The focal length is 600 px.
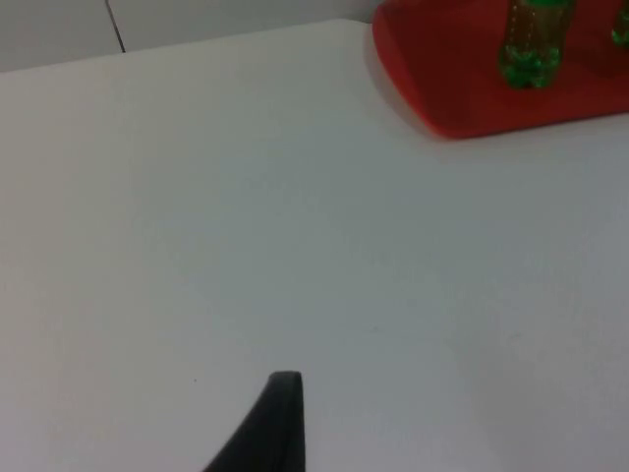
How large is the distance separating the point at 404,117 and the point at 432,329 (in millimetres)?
258

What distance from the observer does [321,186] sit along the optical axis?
0.57 m

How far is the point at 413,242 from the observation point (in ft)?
1.70

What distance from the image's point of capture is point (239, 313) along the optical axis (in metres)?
0.48

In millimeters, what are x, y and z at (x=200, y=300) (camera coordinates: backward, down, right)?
(-490, 44, -96)

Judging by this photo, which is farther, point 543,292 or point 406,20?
point 406,20

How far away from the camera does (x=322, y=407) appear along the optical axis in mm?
427

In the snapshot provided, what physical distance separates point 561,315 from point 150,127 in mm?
438

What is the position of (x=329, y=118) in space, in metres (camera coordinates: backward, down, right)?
(-0.633, -0.135, 0.012)

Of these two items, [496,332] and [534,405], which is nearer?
[534,405]

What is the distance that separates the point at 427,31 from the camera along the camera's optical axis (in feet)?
2.35

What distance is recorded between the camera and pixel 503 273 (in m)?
0.49

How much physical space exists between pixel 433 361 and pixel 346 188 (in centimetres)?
19.3

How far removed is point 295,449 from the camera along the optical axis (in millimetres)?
96

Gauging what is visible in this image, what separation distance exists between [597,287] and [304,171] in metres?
0.28

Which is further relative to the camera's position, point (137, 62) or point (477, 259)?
point (137, 62)

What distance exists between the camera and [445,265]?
50.2 centimetres

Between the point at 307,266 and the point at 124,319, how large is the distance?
15.2 cm

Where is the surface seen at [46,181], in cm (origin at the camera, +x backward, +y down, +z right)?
(-58.9, -6.3, -26.3)

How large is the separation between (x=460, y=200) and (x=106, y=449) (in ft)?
1.16

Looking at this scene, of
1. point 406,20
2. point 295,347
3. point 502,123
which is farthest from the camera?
point 406,20

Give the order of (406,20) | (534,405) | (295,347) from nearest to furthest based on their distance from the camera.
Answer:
(534,405), (295,347), (406,20)

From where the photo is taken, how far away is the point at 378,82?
671mm
